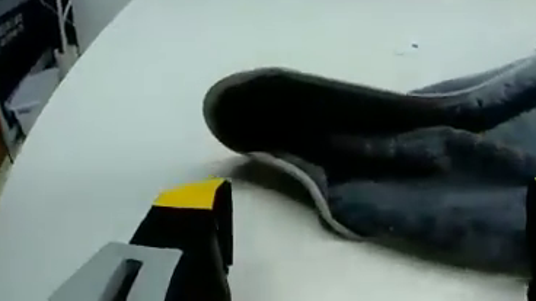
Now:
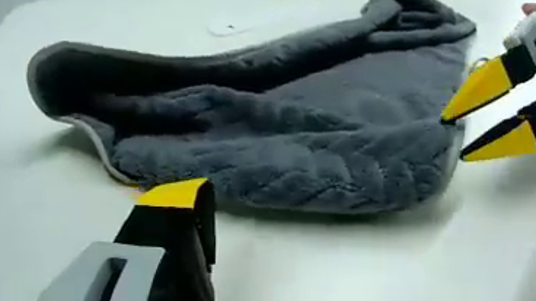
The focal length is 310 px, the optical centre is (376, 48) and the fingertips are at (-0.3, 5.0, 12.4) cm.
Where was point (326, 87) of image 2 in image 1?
out of view
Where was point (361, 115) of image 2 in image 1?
out of view
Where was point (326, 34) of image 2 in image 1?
out of view
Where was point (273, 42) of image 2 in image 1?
[486, 77]
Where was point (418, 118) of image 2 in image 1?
out of view
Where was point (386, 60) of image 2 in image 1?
out of view
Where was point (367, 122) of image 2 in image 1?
out of view
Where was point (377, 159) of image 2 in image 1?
out of view
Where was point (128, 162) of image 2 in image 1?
[357, 217]
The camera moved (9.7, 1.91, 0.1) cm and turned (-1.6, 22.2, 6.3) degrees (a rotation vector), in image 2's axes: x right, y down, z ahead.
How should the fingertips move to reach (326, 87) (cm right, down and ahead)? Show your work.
Match in image 1: out of view, so can't triangulate
Depth by eye ≈ 27.9 cm
Right of the camera = (x - centre x) · depth / focal length = (326 - 376) · 27.9 / 310 = -4.5 cm
Down from the camera = (y - centre y) · depth / focal length = (87 - 48) · 27.9 / 310 = 3.5 cm
From the fingertips = (right, down, depth) - fingertips = (-4.5, 3.5, 27.9) - (-0.3, 5.0, 12.4) = (-4.2, -1.5, 15.5) cm
Is that point where the fingertips would close? no
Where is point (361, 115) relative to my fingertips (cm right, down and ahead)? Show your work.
Match in image 1: out of view, so can't triangulate
Depth by eye ≈ 24.5 cm
Right of the camera = (x - centre x) · depth / focal length = (361 - 376) · 24.5 / 310 = -1.2 cm
Down from the camera = (y - centre y) · depth / focal length = (115 - 48) · 24.5 / 310 = 5.3 cm
From the fingertips = (right, down, depth) - fingertips = (-1.2, 5.3, 24.5) - (-0.3, 5.0, 12.4) = (-0.9, 0.3, 12.1) cm
Is that point where the fingertips would close? no
